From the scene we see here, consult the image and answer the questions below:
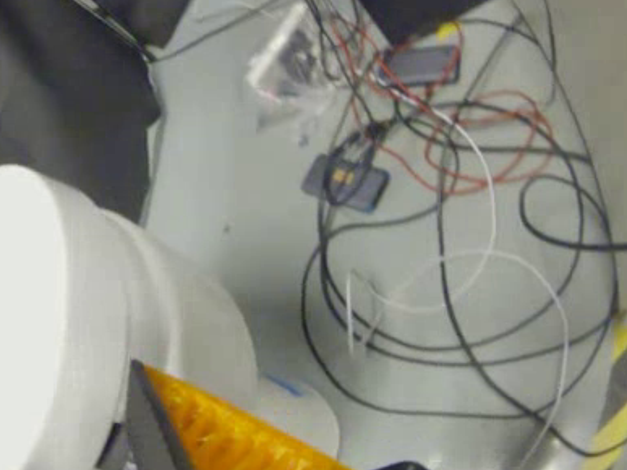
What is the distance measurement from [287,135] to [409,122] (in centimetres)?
18.3

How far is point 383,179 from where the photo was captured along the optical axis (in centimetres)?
54.0

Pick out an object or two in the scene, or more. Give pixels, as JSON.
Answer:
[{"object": "toilet lid", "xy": [4, 346]}]

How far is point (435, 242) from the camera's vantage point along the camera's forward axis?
491 millimetres

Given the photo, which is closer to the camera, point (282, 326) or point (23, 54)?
point (282, 326)

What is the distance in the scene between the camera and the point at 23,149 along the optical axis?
2.342 ft

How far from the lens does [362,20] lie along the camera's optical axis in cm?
63.9

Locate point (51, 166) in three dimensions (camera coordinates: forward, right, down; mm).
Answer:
(754, -410, -124)

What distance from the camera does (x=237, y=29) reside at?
82.4 cm

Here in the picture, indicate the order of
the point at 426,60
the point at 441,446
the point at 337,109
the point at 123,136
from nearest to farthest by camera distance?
the point at 441,446 < the point at 426,60 < the point at 337,109 < the point at 123,136

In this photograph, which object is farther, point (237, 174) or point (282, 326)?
point (237, 174)

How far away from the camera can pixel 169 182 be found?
79.1cm

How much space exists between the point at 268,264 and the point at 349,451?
0.859ft

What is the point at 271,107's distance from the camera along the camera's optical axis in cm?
71.3

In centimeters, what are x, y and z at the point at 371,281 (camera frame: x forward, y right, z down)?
(51.7, 5.9, 5.0)

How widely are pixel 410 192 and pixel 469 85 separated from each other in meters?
0.138

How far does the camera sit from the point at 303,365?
0.518 m

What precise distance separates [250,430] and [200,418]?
0.52 inches
